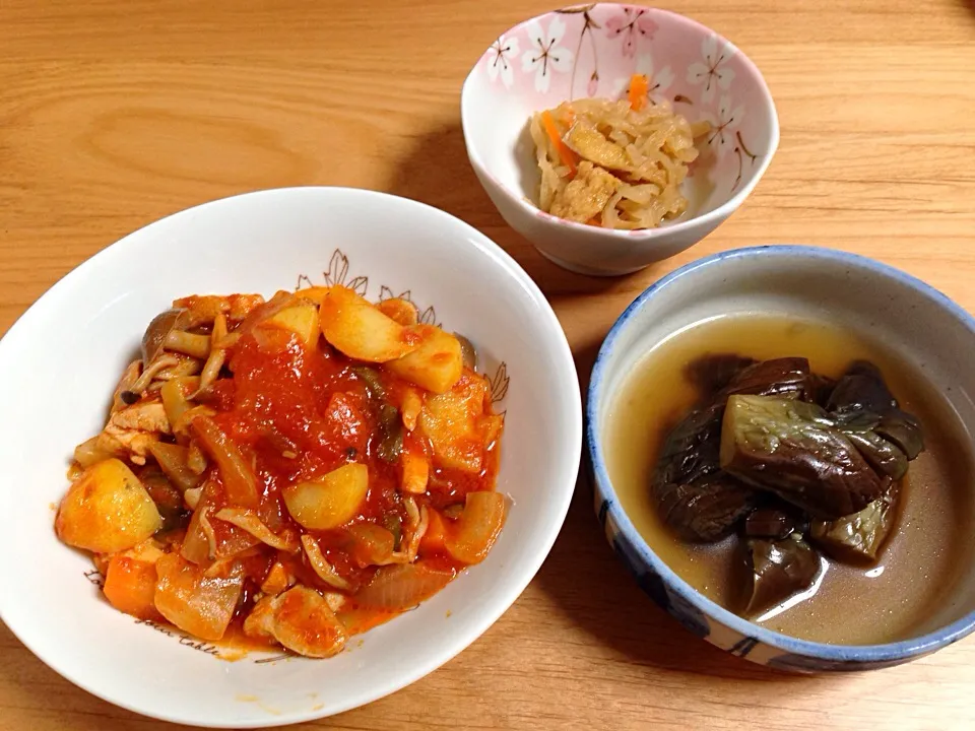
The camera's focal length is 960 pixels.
Input: What is the true 3D distance from the stewed vegetable at x=287, y=469 to the simmered eggplant at x=786, y=467?
Output: about 167 mm
Input: what is distance of the potato chunk at x=107, y=510 to the camera
Output: about 314 mm
Input: Depth to the simmered eggplant at x=786, y=467, please.
Output: about 323 mm
